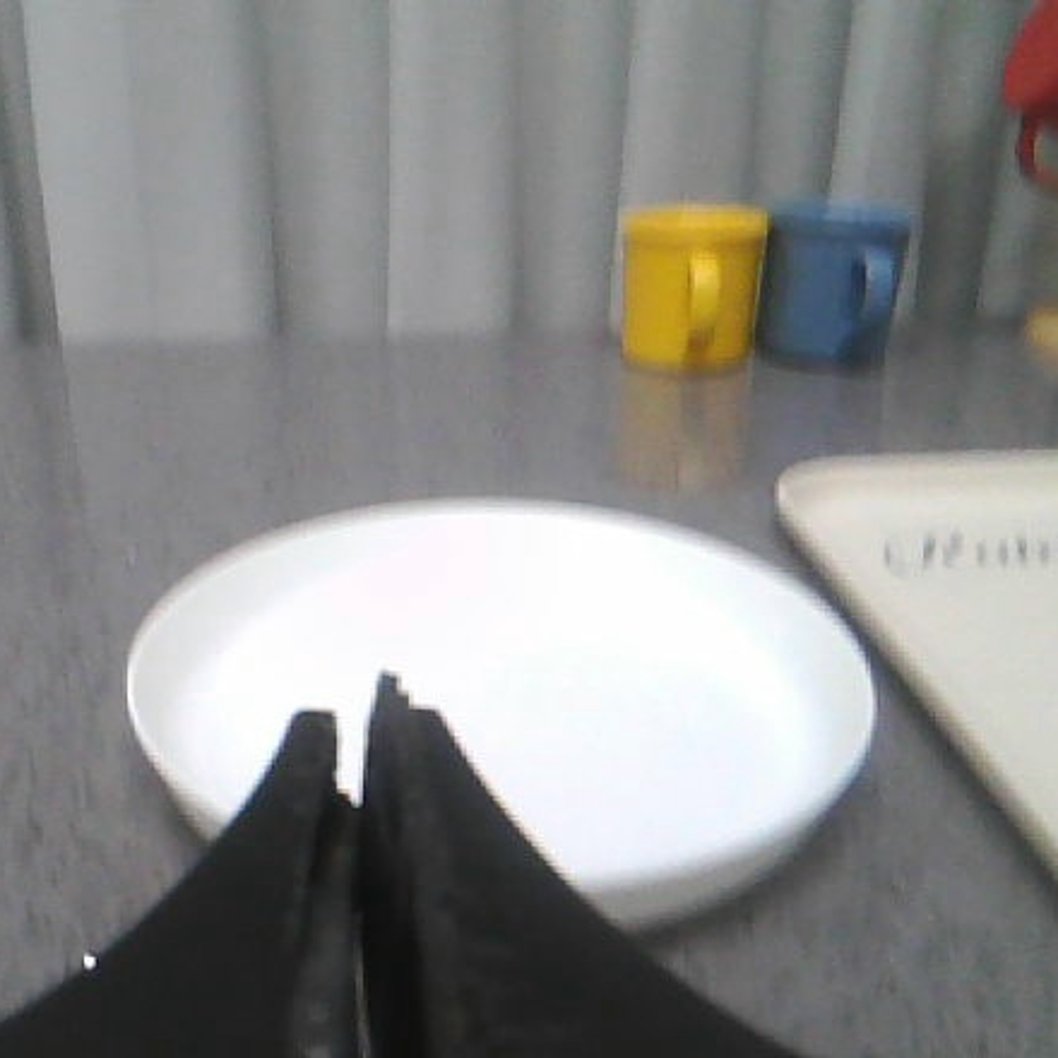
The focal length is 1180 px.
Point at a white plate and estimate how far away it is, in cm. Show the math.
Position in the image: (655, 698)
Edge pixels: (148, 616), (856, 767)
Apparent size = √((856 − 148)² + (767 − 616)²) = 724 px
Real size ≈ 18.0 cm
Depth = focal length × real size / apparent size = 1180 × 18.0 / 724 = 29.3 cm
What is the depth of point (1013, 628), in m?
0.340
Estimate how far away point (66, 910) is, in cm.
24.9
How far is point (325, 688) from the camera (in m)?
0.330
